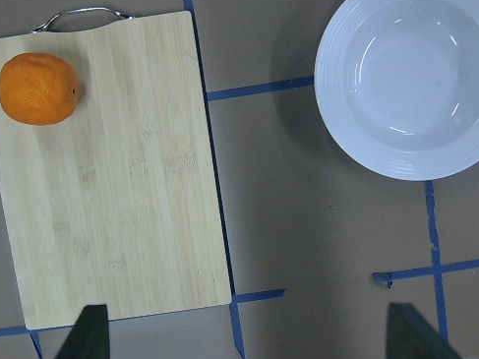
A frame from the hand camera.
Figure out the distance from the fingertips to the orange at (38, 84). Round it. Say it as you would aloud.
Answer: Fourteen inches.
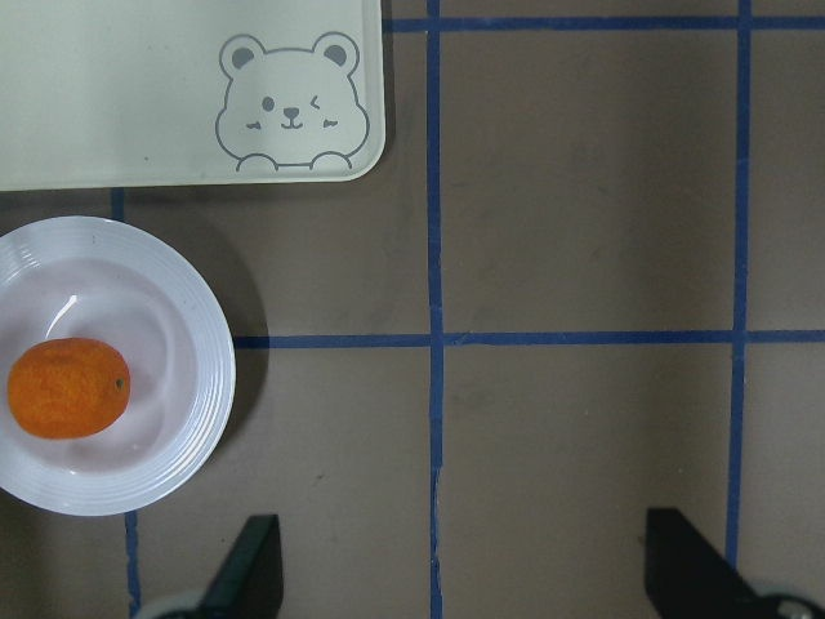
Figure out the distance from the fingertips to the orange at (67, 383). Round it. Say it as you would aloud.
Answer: Fourteen inches.
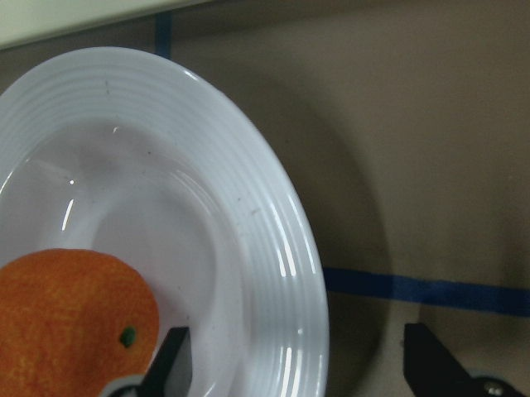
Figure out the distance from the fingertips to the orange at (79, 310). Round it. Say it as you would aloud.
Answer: Three inches.
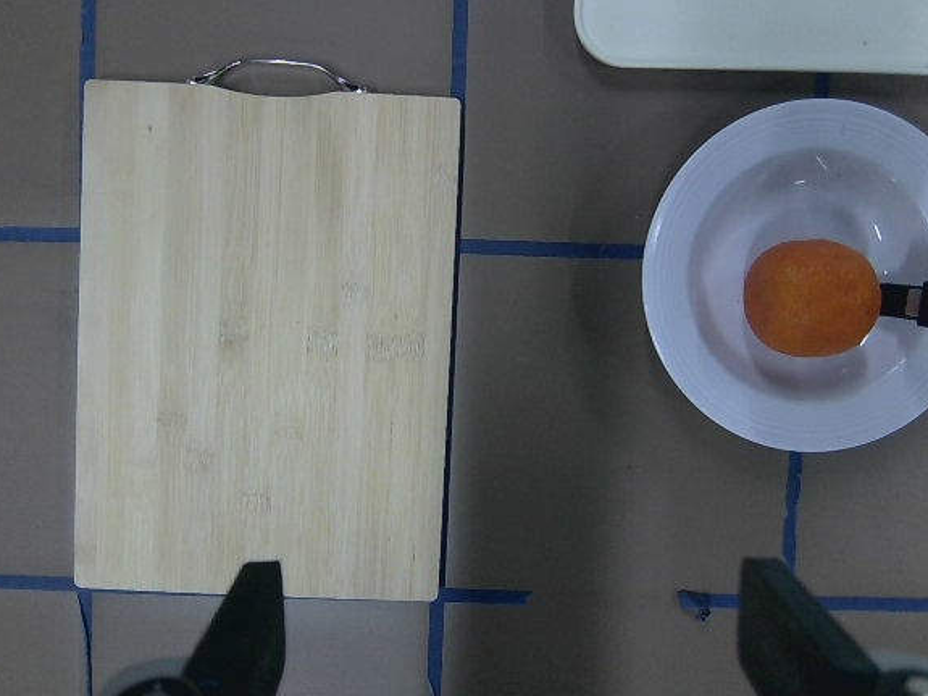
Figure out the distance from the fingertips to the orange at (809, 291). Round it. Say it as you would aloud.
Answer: Fourteen inches.
